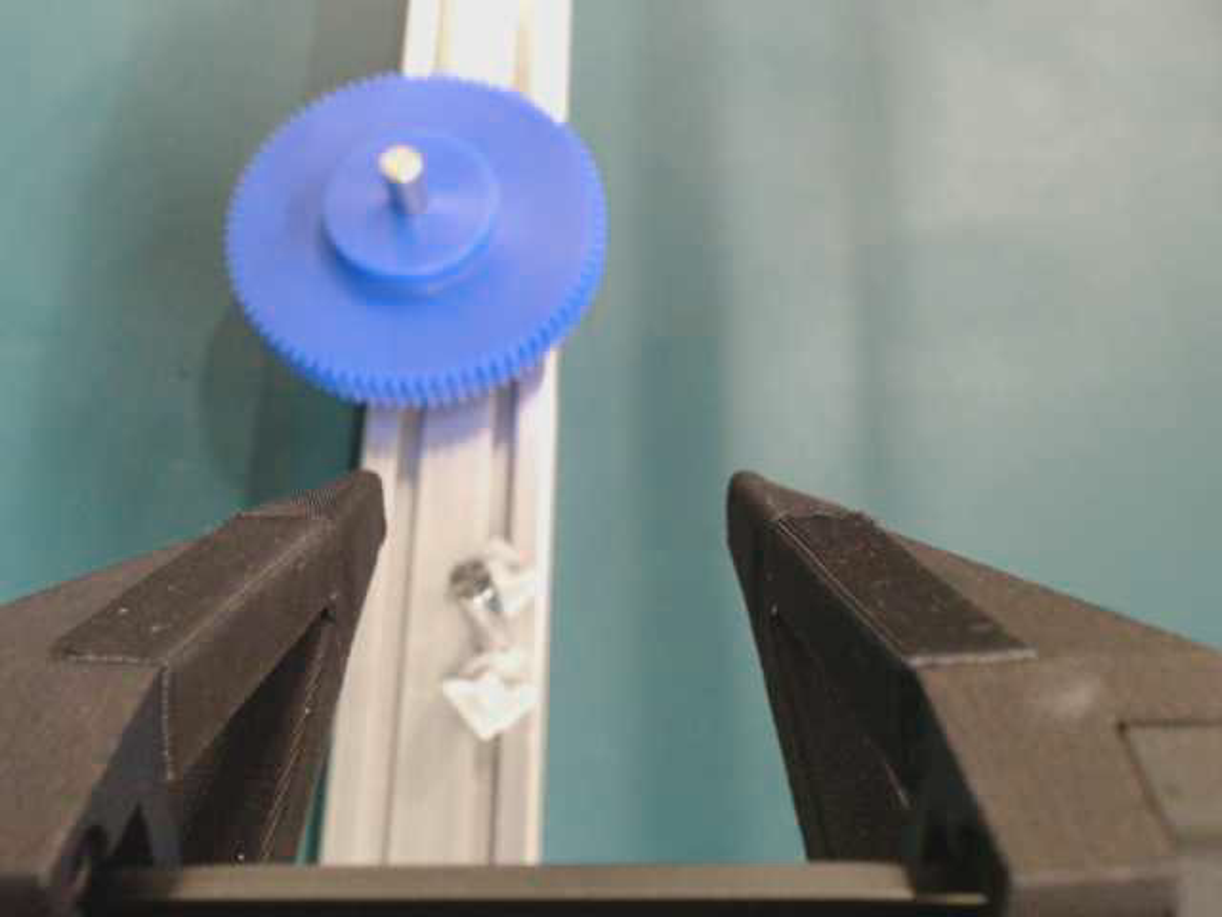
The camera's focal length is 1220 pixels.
Does the gear near (x=308, y=287) stretch wider than 9 inches? Answer yes or no.
Answer:
No
Depth comparison between the bare pin near (x=472, y=583) and the gear near (x=308, y=287): which is farther?
Answer:
The gear
How far do you reckon the gear near (x=308, y=287) is from the bare pin near (x=472, y=583)? Roughly is fine. Say it as you would aloud.
Answer:
Five inches
